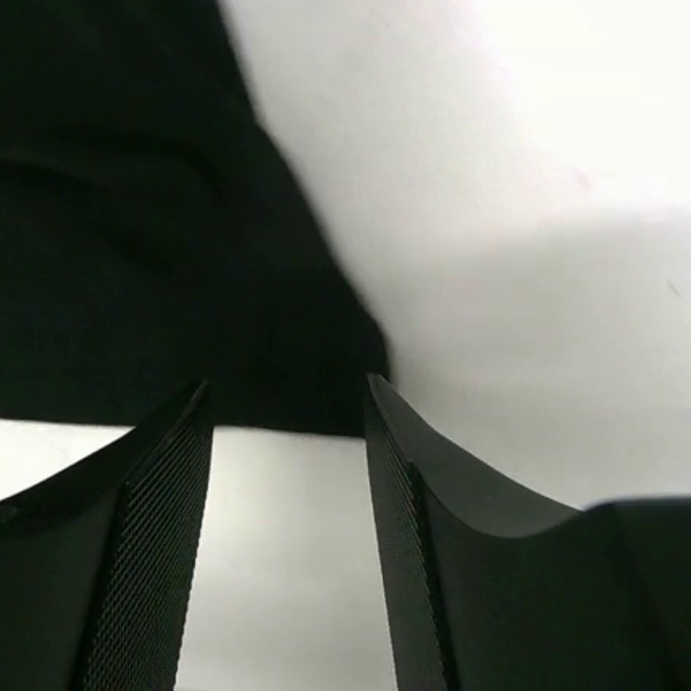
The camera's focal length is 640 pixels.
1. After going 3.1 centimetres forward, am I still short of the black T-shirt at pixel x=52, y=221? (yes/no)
yes
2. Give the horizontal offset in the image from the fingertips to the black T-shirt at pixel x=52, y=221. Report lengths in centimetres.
8 to the left
